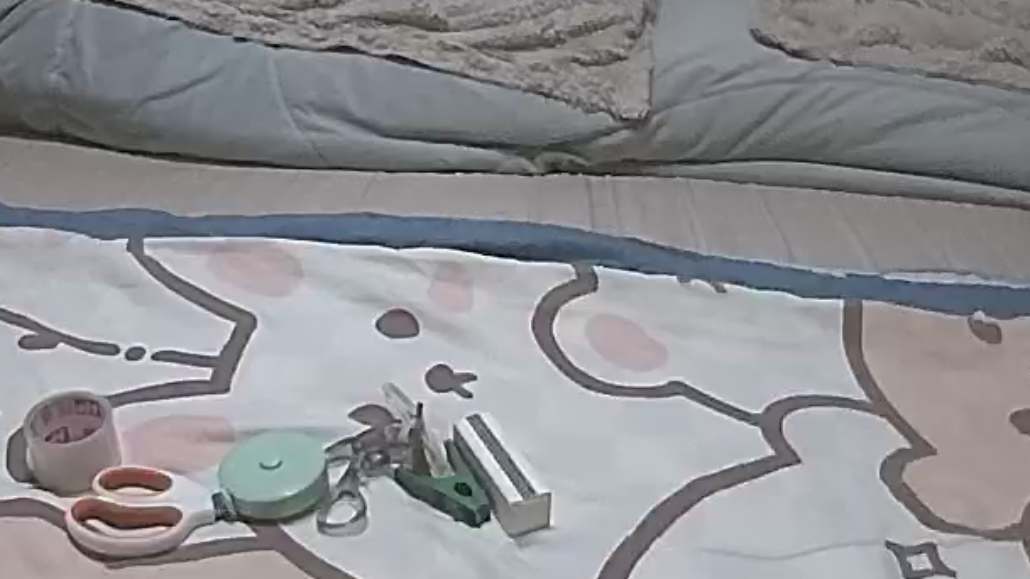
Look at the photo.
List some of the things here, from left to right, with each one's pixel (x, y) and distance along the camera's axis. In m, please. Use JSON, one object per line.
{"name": "tape roll", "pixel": [65, 441], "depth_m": 0.477}
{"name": "scissors", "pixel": [129, 512], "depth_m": 0.448}
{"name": "green tape measure", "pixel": [266, 476], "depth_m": 0.460}
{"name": "bunch of keys", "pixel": [401, 447], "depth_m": 0.487}

